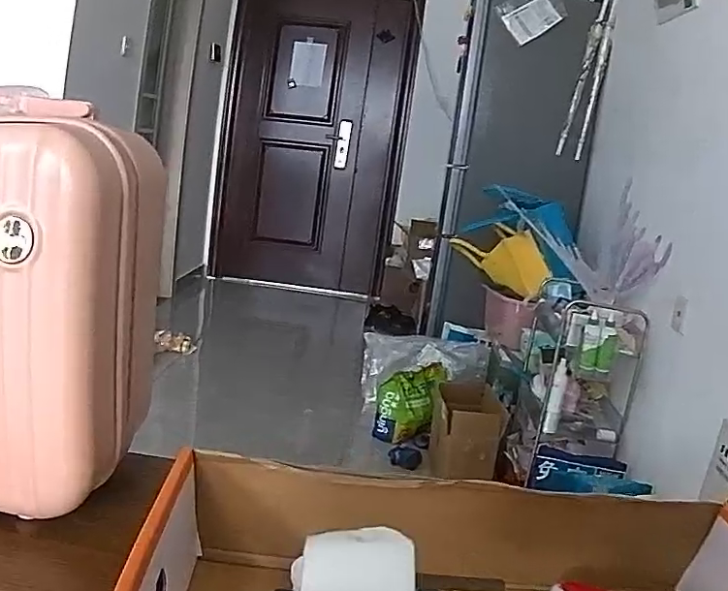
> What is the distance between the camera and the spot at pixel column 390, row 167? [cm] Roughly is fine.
459
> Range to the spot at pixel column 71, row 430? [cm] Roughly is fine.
37
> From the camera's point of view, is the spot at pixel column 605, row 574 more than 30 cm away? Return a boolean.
true
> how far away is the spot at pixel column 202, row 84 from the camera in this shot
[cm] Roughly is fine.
407
